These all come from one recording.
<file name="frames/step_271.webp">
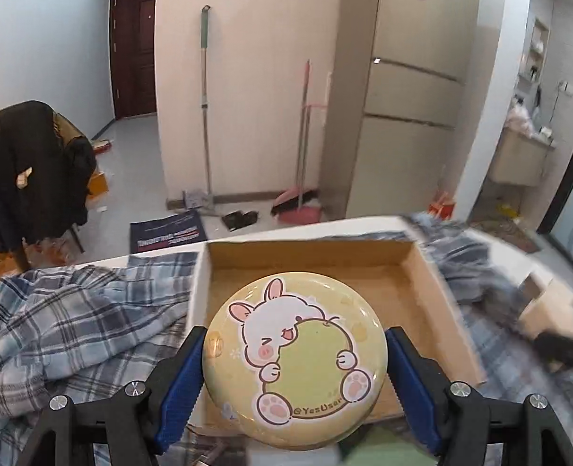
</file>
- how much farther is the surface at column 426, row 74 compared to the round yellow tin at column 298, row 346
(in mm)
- 929 mm
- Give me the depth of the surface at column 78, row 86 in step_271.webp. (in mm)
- 2231 mm
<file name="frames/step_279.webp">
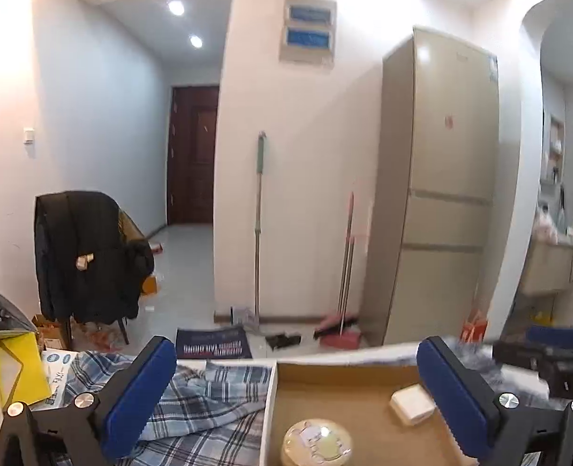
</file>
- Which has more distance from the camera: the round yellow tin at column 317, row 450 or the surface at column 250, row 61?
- the surface at column 250, row 61
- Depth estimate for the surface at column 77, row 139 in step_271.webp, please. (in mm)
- 981 mm
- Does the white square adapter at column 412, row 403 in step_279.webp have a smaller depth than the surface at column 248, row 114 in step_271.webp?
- yep
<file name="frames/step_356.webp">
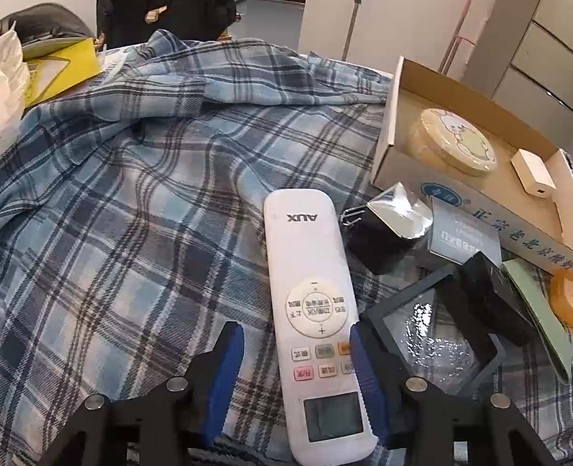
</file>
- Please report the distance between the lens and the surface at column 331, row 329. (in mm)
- 123 mm
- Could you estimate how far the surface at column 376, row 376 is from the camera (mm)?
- 80 mm
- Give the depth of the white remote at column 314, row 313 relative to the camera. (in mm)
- 128 mm
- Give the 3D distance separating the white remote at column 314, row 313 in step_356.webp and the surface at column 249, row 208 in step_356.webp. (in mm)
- 70 mm
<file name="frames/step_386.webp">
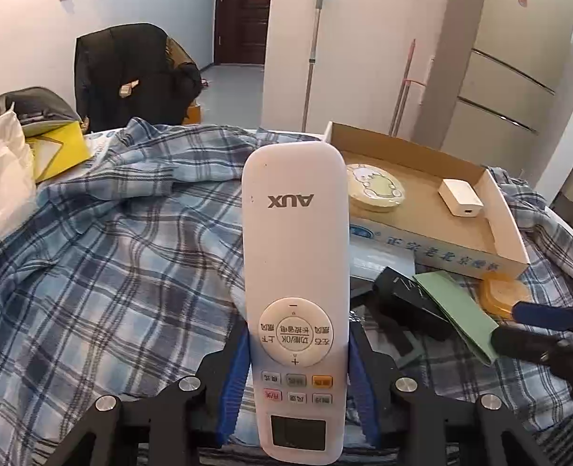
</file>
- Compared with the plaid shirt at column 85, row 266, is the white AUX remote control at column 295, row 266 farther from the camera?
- nope
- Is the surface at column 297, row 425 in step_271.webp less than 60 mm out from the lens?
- nope
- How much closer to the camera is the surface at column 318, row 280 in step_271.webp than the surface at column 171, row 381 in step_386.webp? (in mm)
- 52 mm
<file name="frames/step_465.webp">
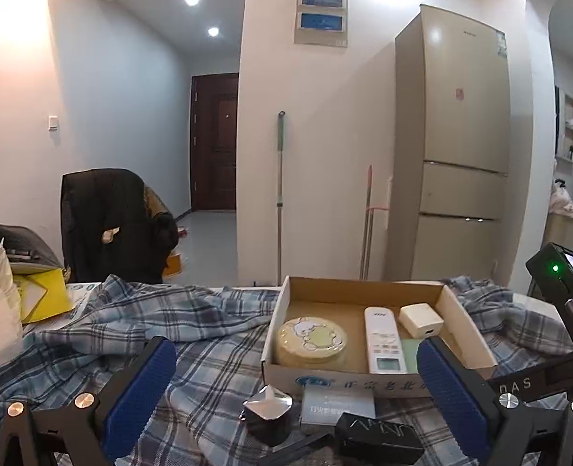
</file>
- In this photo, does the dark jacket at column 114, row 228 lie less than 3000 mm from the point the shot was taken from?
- yep
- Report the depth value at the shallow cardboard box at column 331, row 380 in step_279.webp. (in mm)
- 361 mm
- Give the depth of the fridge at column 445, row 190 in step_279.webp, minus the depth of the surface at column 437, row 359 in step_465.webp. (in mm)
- 1110 mm
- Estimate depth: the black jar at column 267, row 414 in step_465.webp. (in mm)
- 184 mm
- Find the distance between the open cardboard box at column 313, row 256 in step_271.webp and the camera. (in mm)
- 312 mm
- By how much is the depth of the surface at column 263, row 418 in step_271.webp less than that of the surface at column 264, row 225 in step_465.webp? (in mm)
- 1688 mm
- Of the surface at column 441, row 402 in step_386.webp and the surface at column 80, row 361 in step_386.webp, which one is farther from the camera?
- the surface at column 80, row 361 in step_386.webp
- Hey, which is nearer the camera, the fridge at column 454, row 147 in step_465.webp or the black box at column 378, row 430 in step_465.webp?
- the black box
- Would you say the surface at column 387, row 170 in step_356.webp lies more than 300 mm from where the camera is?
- nope
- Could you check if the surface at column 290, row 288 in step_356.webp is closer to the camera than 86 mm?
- nope
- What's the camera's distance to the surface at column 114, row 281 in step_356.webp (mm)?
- 142 mm
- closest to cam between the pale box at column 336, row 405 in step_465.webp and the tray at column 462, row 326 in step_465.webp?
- the pale box
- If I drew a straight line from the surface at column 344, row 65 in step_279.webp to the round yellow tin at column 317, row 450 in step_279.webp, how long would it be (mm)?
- 1770 mm
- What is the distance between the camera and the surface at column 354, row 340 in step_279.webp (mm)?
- 1595 mm
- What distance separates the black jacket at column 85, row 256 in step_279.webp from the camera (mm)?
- 1128 mm
